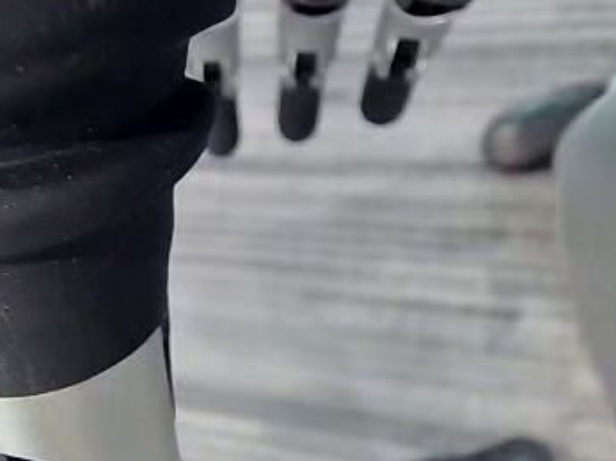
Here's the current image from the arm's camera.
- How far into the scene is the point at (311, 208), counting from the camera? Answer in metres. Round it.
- 0.58 m
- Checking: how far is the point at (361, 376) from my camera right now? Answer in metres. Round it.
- 0.57 m
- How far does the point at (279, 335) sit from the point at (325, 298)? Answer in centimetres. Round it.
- 7 cm
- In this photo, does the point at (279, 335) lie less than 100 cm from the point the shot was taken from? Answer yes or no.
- yes
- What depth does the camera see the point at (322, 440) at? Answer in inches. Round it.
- 23 in
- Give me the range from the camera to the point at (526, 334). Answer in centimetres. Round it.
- 54 cm
